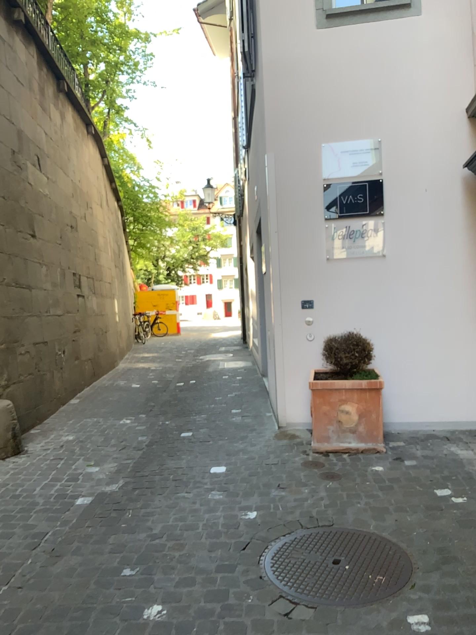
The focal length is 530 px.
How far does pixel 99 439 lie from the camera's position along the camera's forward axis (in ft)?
15.7

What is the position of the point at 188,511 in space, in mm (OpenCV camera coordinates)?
(-303, 1170, 3197)

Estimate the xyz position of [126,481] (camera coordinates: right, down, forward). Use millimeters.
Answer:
(-793, 1167, 3762)

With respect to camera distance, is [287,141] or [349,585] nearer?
[349,585]

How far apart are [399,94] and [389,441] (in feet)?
9.58

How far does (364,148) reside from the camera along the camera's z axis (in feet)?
15.1

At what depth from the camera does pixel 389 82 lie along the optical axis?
15.0ft

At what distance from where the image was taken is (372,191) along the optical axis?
15.1ft

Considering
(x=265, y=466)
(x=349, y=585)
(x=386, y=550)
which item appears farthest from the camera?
(x=265, y=466)

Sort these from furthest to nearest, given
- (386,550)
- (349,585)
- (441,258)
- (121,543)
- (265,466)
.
(441,258)
(265,466)
(121,543)
(386,550)
(349,585)

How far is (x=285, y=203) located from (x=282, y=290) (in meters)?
0.77

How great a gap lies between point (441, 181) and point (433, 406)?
1.92 m

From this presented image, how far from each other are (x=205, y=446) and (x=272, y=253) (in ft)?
5.82

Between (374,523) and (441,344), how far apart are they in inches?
83.2

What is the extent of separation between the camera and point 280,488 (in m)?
3.45

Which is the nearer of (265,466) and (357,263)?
(265,466)

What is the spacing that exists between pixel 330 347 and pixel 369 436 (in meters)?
0.74

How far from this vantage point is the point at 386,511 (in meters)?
3.03

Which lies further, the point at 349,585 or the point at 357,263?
the point at 357,263

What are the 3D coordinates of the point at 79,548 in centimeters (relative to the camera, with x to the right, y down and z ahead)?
(-85, 124, 285)

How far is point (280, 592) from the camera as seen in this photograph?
2.30 m

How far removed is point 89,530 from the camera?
3.04 metres

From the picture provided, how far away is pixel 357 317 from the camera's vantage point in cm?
465
